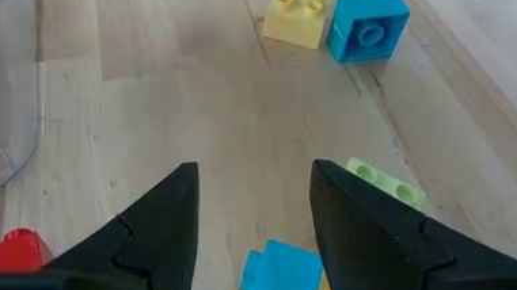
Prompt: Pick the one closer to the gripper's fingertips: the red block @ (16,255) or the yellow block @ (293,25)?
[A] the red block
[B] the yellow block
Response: A

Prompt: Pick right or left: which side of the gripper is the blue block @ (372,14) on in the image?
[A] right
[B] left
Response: A

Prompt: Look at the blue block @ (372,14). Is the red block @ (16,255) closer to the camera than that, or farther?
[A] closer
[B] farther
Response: A

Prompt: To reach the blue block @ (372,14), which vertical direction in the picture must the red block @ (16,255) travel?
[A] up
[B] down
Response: A

